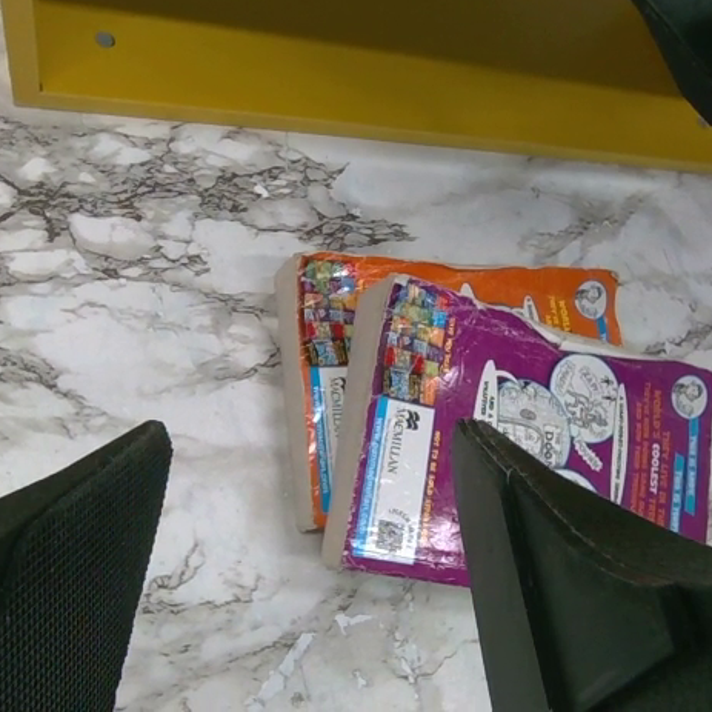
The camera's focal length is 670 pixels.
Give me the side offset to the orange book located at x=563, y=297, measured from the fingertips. right by 13.5 centimetres
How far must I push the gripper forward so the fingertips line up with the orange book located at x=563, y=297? 18.3 centimetres
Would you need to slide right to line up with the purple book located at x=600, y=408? yes
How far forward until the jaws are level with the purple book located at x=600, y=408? 10.7 centimetres
